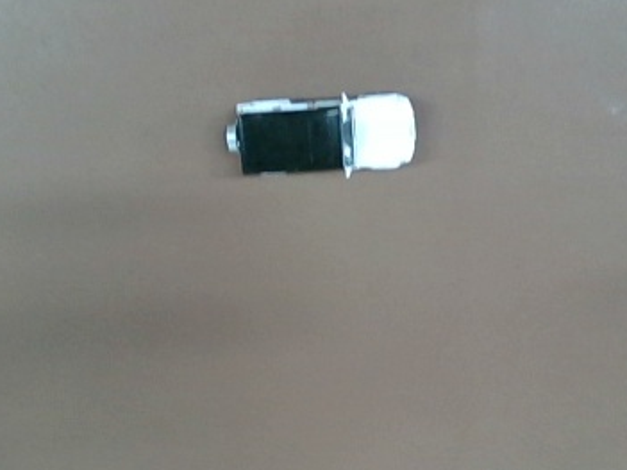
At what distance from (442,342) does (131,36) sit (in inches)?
13.10

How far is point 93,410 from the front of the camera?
0.59m

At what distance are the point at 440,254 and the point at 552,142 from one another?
118 mm

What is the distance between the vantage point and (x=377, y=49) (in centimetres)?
49.7

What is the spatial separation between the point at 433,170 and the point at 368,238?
0.07 metres

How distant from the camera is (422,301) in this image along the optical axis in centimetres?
54.4

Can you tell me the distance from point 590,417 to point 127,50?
18.27 inches

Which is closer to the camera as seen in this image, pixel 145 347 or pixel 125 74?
pixel 125 74

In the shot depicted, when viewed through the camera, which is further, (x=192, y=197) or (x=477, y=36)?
(x=192, y=197)

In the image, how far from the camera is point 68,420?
0.59m

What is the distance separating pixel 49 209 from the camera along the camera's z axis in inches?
21.44

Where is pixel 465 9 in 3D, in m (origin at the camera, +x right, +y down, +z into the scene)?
(0.107, -0.159, 0.486)

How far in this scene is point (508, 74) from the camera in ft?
1.62

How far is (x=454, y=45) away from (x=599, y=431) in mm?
334

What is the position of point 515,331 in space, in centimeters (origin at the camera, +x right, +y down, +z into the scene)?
(16.0, 7.6, 54.6)

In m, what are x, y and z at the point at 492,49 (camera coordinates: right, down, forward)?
(0.128, -0.133, 0.492)

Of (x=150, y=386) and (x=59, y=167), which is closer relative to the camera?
(x=59, y=167)

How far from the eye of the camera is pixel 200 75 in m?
0.51

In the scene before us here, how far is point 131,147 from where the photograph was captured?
20.78 inches

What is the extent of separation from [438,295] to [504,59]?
184mm

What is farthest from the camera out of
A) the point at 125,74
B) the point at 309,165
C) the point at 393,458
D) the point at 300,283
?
the point at 393,458

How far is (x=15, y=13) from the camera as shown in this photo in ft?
1.66

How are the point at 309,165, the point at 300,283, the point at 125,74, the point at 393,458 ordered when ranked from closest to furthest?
the point at 309,165 < the point at 125,74 < the point at 300,283 < the point at 393,458
